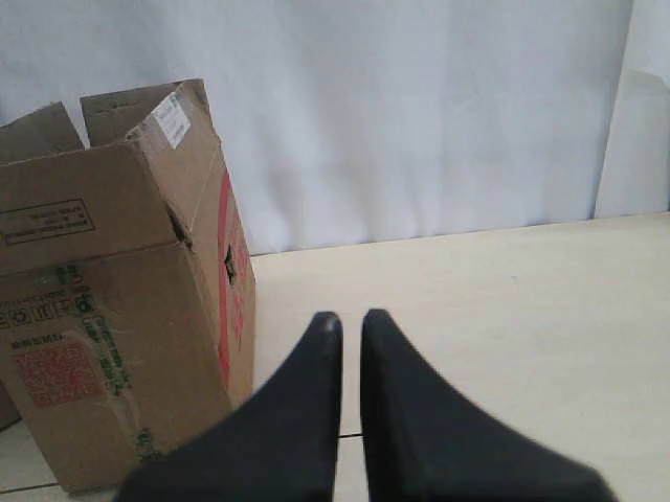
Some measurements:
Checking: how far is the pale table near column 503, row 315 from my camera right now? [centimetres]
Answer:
50.4 cm
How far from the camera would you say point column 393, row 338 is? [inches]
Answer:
4.0 in
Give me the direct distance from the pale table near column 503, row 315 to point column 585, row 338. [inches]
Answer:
2.9 in
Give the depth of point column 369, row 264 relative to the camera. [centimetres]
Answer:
64.5 cm
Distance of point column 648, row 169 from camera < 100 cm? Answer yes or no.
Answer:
Yes
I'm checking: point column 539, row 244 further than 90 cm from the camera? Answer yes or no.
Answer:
No
